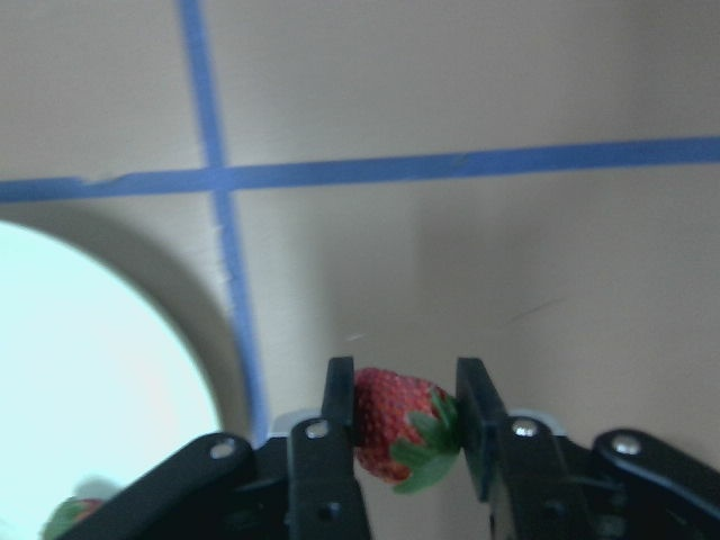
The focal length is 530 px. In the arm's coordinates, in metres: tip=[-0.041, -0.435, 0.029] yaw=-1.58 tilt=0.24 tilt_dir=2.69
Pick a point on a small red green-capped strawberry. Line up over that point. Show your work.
Small red green-capped strawberry: pixel (63, 523)
Where the gripper would land: (415, 305)
Gap right in the picture ~ -0.160 m
Gap up in the picture ~ -0.104 m
Picture right, in the arm's axes = (cos(yaw), sin(yaw)) = (cos(-1.58), sin(-1.58)) = (-0.009, -1.000)
Picture up, in the arm's axes = (-sin(yaw), cos(yaw)) = (1.000, -0.009)
Move = gap right * picture right + gap up * picture up = -0.160 * (-0.009, -1.000) + (-0.104) * (1.000, -0.009) = (-0.103, 0.161) m
Goal = tip + move = (-0.041, -0.435) + (-0.103, 0.161) = (-0.144, -0.274) m
Distance to move = sqrt((-0.103)**2 + 0.161**2) = 0.191 m
Lined up already (within 0.02 m)? 0.191 >= 0.02, so no
